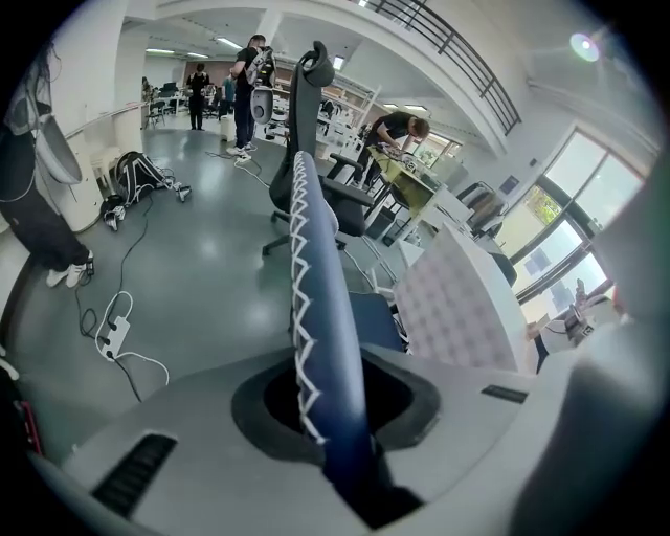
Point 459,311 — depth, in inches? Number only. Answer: 17.4
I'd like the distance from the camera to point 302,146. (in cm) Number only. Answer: 59.5
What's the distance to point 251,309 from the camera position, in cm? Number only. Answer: 79.4
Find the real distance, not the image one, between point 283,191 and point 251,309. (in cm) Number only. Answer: 64.2
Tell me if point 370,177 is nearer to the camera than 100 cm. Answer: no
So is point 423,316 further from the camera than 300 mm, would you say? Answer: yes
